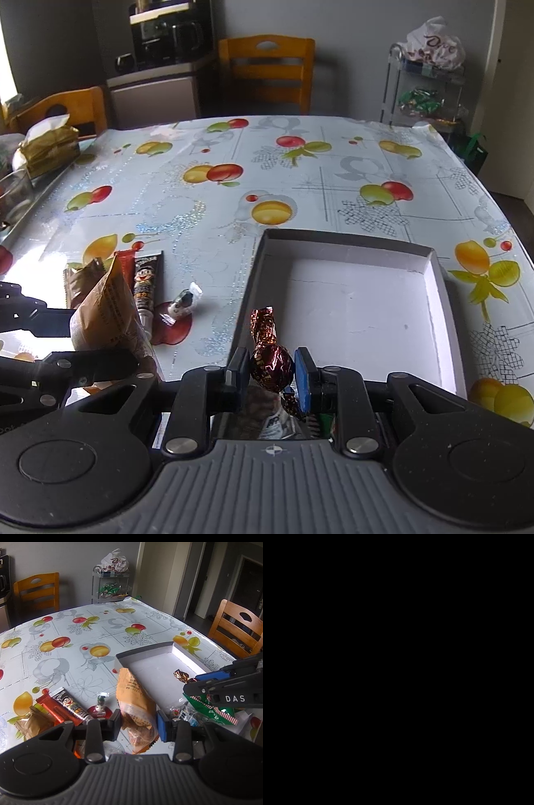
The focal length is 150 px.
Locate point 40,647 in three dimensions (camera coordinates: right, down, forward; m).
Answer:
(-0.285, -0.081, 0.399)

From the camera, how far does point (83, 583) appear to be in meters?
1.27

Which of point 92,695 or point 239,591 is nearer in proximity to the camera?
point 92,695

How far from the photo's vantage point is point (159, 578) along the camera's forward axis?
195.6cm

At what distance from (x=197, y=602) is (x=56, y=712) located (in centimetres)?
364.2

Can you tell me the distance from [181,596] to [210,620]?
131.4cm

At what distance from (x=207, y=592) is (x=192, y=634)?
3106 millimetres

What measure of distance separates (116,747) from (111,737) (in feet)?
0.48

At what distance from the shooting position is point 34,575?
915 millimetres

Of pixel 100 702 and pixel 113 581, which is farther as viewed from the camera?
pixel 113 581

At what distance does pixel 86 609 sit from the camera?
626 millimetres

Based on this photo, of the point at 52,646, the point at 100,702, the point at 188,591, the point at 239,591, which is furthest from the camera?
the point at 239,591

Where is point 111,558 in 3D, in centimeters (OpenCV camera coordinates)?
(-19.9, -105.7, 107.2)

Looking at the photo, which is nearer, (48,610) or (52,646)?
(52,646)

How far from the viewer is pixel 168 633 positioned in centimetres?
53.5

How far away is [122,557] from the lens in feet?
3.72

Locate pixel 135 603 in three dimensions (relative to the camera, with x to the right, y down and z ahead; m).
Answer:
(0.019, -0.356, 0.704)

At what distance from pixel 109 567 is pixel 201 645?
1163 mm

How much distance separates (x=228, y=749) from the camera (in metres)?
0.06

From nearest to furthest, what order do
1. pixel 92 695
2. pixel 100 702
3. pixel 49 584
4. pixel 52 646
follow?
1. pixel 100 702
2. pixel 92 695
3. pixel 52 646
4. pixel 49 584

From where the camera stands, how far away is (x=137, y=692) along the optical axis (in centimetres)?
14.3

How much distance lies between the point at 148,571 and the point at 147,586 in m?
0.24

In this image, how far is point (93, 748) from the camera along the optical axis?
66mm
